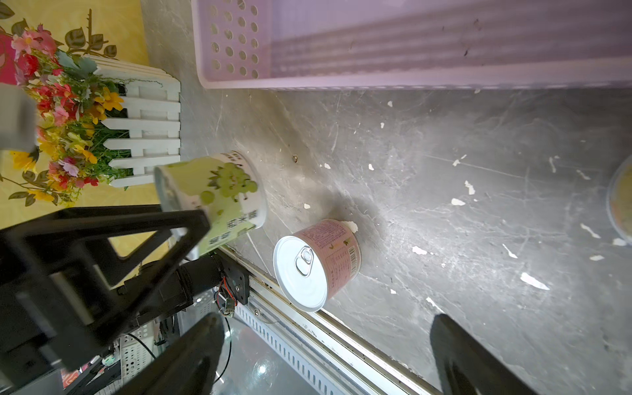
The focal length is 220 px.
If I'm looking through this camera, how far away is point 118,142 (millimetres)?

approx. 403 millimetres

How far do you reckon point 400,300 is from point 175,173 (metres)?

approx. 0.231 metres

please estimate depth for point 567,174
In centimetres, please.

approx. 14.1 centimetres

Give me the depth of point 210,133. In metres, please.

approx. 0.400 metres

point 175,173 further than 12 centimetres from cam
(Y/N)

Y

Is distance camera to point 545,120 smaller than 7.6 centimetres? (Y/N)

N

